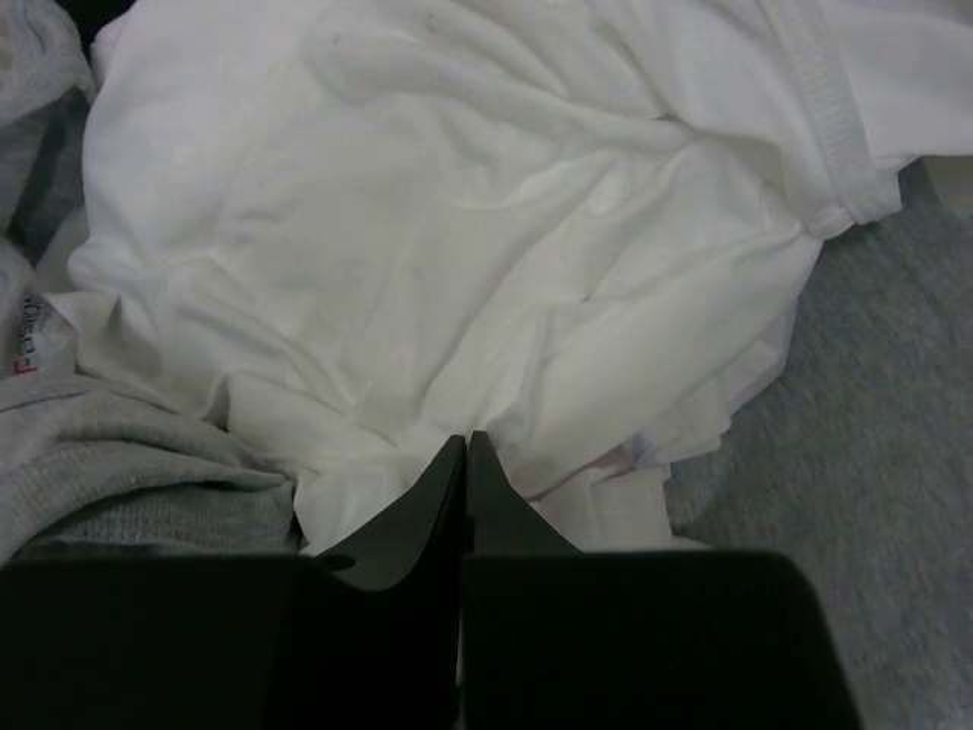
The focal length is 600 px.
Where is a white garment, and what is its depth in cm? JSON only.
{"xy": [393, 227], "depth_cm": 16.2}
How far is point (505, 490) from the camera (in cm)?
10.5
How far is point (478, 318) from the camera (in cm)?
15.4
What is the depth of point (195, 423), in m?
0.15
